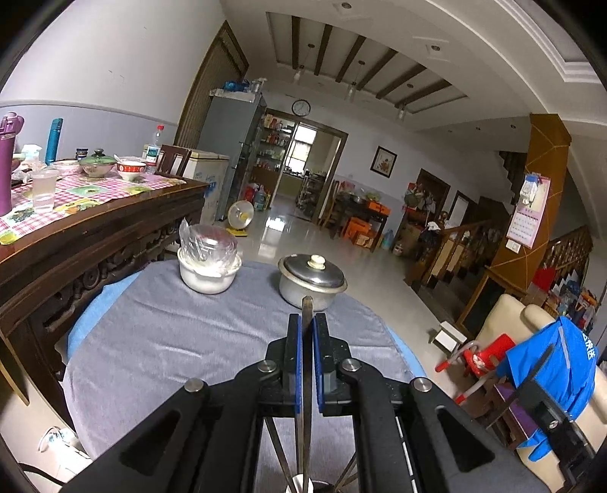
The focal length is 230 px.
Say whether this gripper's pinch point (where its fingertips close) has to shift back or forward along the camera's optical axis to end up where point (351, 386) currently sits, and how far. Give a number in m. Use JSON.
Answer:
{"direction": "back", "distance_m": 0.058}

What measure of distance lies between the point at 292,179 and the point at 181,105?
3.31 metres

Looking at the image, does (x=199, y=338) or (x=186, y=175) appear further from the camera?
(x=186, y=175)

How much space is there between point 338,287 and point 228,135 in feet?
9.00

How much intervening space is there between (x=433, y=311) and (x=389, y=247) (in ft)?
8.56

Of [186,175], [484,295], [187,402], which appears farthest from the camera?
[484,295]

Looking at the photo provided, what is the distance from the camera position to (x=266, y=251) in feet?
8.66

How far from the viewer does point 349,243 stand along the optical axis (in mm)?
4279

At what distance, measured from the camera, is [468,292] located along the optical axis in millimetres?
2478

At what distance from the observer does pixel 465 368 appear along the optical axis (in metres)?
1.58

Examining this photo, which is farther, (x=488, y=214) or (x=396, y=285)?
(x=488, y=214)

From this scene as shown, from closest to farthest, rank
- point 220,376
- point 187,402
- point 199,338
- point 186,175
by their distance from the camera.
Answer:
point 187,402 < point 220,376 < point 199,338 < point 186,175

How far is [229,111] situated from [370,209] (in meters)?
2.90

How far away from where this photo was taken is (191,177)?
5.112 ft

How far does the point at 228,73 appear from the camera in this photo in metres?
2.43

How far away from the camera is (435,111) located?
276.4 cm

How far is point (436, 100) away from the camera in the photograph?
7.985 ft

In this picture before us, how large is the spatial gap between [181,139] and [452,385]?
359.8 cm

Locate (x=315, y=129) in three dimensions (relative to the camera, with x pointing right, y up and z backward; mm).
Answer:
(254, 2703, -4267)

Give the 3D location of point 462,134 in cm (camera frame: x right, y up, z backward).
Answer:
(310.1, 245.0, -325.5)

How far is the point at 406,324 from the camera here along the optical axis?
2113mm

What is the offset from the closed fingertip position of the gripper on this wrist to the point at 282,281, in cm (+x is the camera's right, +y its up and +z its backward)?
(-6.2, -2.7, -56.4)

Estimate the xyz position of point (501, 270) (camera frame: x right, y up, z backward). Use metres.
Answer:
(1.901, -0.097, -1.632)

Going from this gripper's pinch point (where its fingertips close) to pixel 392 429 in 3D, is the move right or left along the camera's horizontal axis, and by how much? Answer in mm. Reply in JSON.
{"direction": "right", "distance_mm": 24}

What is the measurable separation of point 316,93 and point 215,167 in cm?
322.2

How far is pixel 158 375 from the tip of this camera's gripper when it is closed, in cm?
35.6

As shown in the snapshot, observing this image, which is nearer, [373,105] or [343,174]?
[373,105]
